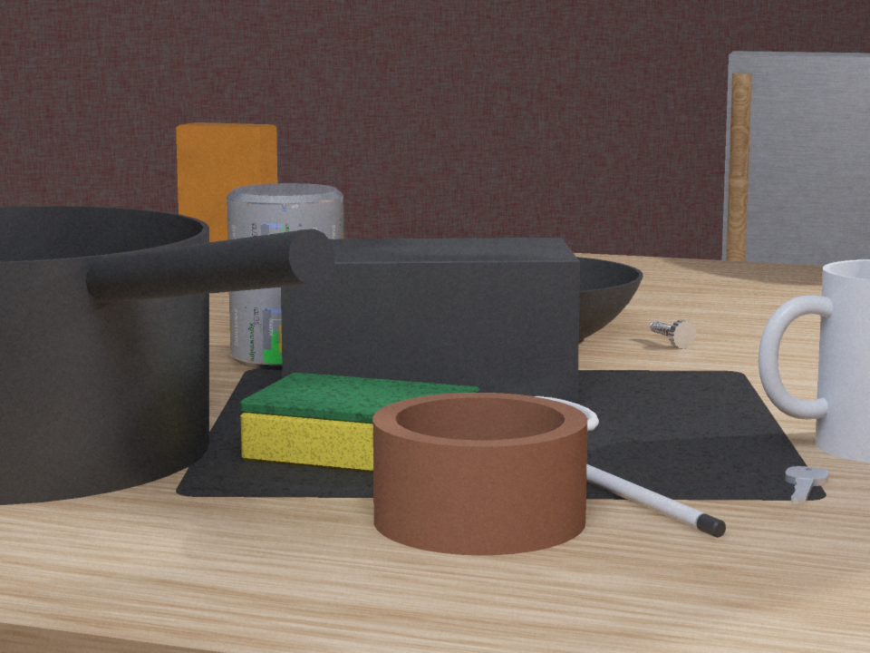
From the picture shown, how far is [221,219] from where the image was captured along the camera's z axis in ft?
9.120

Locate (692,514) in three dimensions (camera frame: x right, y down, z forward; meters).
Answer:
(0.115, 0.084, 0.762)

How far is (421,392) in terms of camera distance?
2.900 ft

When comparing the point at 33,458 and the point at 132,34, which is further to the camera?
the point at 132,34

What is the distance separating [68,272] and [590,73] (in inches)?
166.90

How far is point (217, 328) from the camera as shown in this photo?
3.947 ft

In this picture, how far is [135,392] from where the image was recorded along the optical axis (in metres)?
0.819

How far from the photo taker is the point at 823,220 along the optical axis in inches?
94.00

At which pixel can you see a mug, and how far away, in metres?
(836,360), 0.872 metres

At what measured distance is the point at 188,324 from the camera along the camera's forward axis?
2.779ft

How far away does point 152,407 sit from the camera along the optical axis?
2.720 feet

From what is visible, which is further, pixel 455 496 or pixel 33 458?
pixel 33 458

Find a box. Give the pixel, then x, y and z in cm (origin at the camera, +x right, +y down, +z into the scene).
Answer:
(442, 315), at (0.4, -0.6, 97.6)

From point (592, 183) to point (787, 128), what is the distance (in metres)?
2.609

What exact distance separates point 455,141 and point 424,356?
3.857m

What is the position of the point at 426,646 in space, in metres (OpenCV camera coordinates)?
(-0.003, 0.118, 0.630)

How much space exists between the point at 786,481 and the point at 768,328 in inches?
3.20

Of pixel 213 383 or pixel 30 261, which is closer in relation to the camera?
pixel 30 261

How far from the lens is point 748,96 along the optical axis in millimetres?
2389
